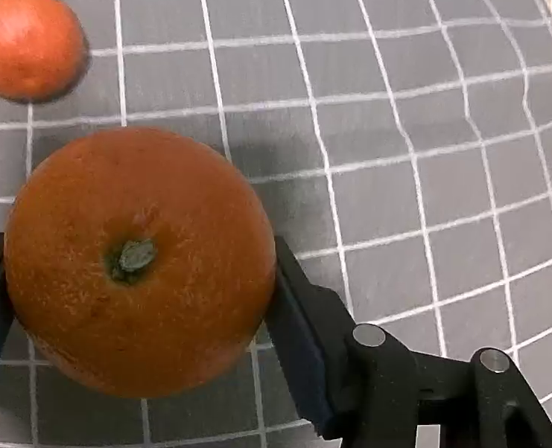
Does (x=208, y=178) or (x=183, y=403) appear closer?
(x=208, y=178)

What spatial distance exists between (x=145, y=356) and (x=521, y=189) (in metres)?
0.195

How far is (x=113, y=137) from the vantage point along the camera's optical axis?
0.090 metres

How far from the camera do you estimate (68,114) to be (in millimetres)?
168

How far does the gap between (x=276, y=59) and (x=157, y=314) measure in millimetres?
147

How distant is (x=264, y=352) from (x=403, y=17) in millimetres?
169

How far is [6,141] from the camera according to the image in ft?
0.522

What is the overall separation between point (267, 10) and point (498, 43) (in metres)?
0.127

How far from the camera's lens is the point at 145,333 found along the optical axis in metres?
0.080

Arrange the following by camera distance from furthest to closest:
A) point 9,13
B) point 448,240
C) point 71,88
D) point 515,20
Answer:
point 515,20
point 448,240
point 71,88
point 9,13

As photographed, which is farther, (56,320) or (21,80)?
(21,80)

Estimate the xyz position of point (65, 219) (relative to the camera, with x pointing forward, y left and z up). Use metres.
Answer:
(0.079, 0.039, 0.000)

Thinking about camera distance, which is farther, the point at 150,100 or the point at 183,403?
the point at 150,100

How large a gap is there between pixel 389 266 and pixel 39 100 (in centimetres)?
16.1

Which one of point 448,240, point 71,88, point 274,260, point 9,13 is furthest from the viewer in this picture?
point 448,240

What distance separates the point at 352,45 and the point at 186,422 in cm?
17.5

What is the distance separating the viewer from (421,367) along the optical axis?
0.282ft

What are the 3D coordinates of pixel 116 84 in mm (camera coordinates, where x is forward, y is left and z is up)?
(176, 65, 58)

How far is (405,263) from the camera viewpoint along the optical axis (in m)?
0.189

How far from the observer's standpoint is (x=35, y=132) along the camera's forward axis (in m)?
0.163

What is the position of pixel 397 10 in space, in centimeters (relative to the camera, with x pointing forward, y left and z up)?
(21.2, -6.8, 10.3)

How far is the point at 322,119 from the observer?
19.4cm

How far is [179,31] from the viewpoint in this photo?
18.7cm
